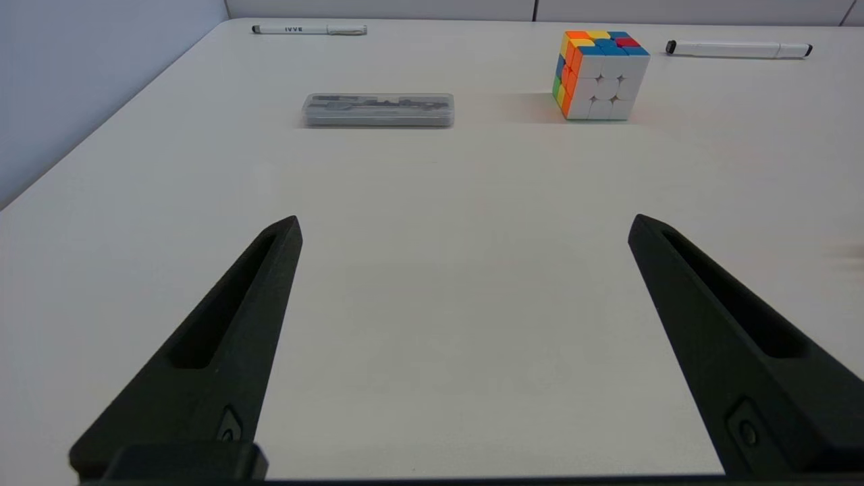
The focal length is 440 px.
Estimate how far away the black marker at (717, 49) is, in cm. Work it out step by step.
Real span ≈ 15.7 cm
Opposite edges: (665, 48), (810, 52)
Span in pixels = sqrt((810 - 665)^2 + (52 - 48)^2) = 145 px
Depth = focal length * real span / span in pixels = 440 * 15.7 / 145 = 47.6 cm
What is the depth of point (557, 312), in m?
0.220
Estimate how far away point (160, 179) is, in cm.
30.6
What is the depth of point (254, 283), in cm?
9.2
